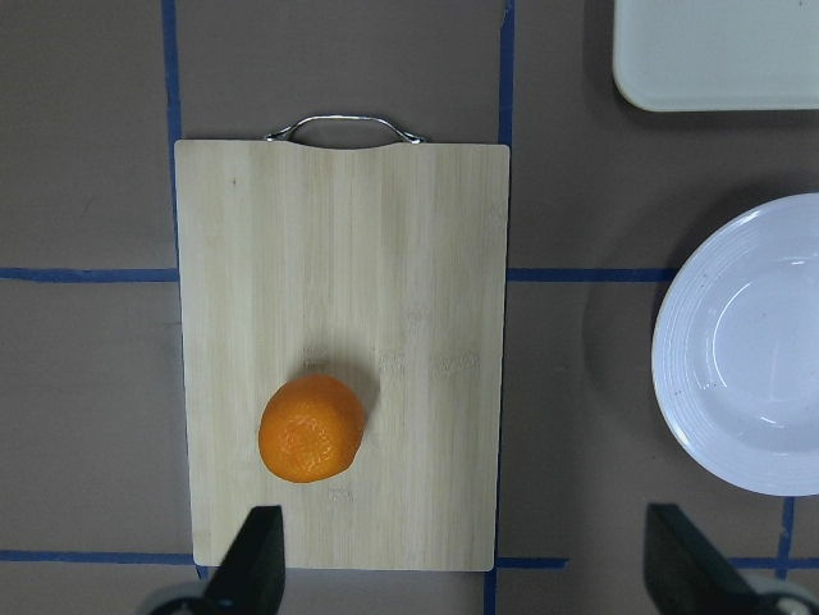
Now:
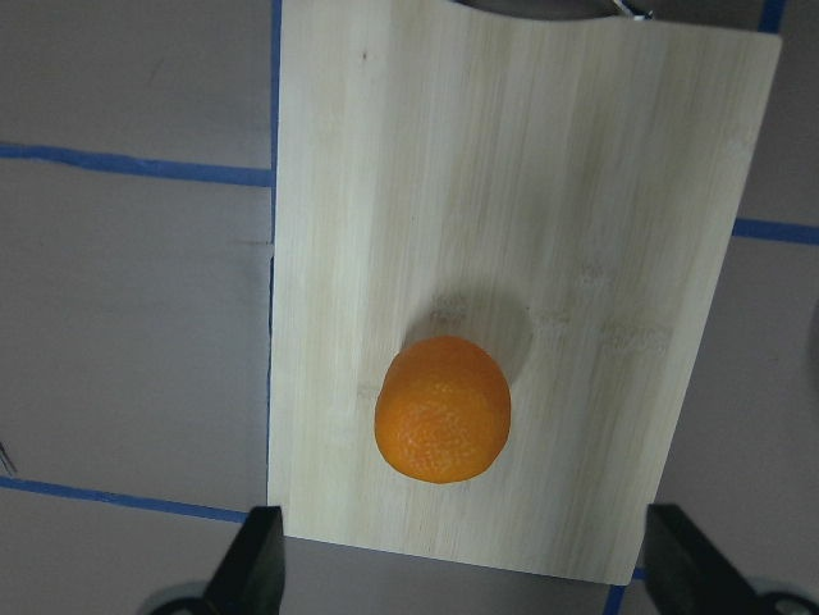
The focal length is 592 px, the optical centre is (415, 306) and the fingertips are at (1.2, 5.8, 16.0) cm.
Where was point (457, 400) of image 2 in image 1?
[313, 412]
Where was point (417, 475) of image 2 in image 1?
[291, 477]
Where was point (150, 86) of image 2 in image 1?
[84, 217]
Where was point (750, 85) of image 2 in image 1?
[495, 177]
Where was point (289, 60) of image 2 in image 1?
[182, 189]
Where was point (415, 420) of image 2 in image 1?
[284, 432]
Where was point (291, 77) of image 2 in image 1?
[183, 201]
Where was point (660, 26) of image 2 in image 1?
[429, 146]
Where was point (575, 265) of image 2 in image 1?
[401, 313]
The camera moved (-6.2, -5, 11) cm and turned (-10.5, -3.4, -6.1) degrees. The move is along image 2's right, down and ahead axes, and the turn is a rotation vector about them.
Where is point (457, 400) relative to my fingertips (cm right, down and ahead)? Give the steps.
Match in image 1: (313, 412)
Lens distortion: small
Without the rotation = (313, 412) rotated by (10.5, 3.4, 6.1) degrees = (345, 293)
Shift in x = 345 - 457 = -112 px
Pixels from centre = 345 - 415 = -70 px
Depth = (focal length * move right - pixels from centre * move ahead) / shift = (592 * (-6.2) - (-70) * 11) / (-112) = (-3670.4 - (-770)) / (-112) = -2900.4 / (-112) = 25.9 cm
Right of the camera = (x - centre x) * depth / focal length = (457 - 415) * 25.9 / 592 = 1.8 cm
Down from the camera = (y - centre y) * depth / focal length = (400 - 306) * 25.9 / 592 = 4.1 cm
From the fingertips = (right, down, depth) - fingertips = (1.8, 4.1, 25.9) - (1.2, 5.8, 16.0) = (0.6, -1.7, 9.9) cm
Is that point where the fingertips would close? no
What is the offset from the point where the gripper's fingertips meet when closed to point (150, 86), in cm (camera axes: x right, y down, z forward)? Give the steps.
Match in image 1: (84, 217)
Lens distortion: small
Without the rotation = (84, 217) rotated by (10.5, 3.4, 6.1) degrees = (131, 72)
Shift in x = 131 - 150 = -19 px
Pixels from centre = 131 - 415 = -284 px
Depth = (focal length * move right - pixels from centre * move ahead) / shift = (592 * (-6.2) - (-284) * 11) / (-19) = (-3670.4 - (-3124)) / (-19) = -546.4 / (-19) = 28.8 cm
Right of the camera = (x - centre x) * depth / focal length = (150 - 415) * 28.8 / 592 = -12.9 cm
Down from the camera = (y - centre y) * depth / focal length = (86 - 306) * 28.8 / 592 = -10.7 cm
From the fingertips = (right, down, depth) - fingertips = (-12.9, -10.7, 28.8) - (1.2, 5.8, 16.0) = (-14.1, -16.5, 12.8) cm
Is that point where the fingertips would close? no
